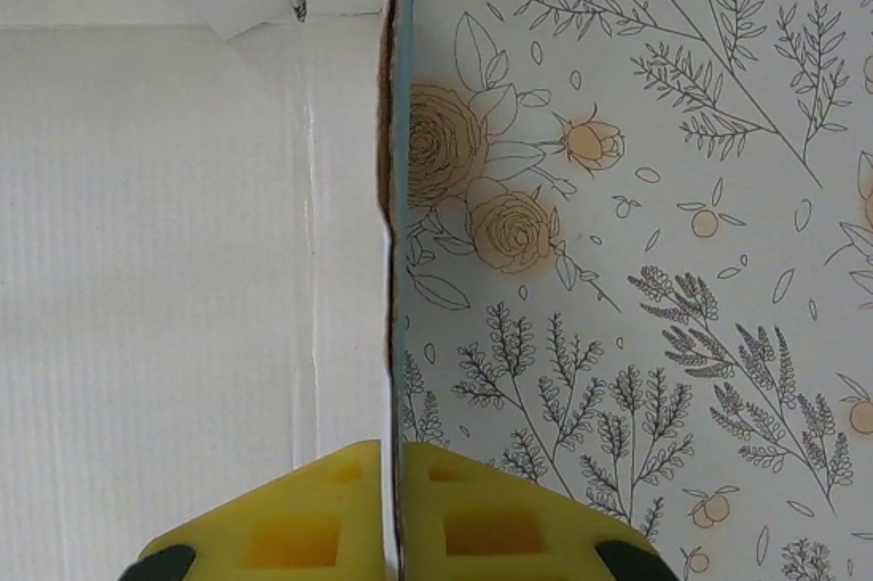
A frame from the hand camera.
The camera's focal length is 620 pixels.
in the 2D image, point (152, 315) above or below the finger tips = above
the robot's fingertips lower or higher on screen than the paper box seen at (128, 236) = lower
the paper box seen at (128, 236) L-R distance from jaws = left 0.084 metres
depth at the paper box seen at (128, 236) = 0.203 metres
